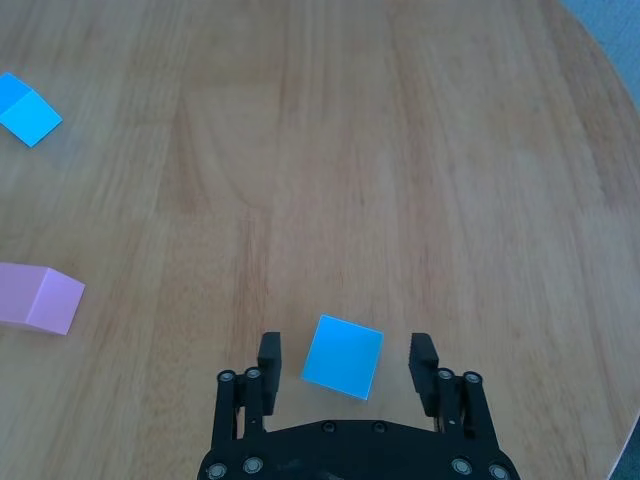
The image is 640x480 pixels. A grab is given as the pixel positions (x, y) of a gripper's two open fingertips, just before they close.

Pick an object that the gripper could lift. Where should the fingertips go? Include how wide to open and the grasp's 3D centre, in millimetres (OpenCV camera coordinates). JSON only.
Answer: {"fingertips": [[294, 345], [395, 379]], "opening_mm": 53, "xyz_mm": [12, 60, 197]}

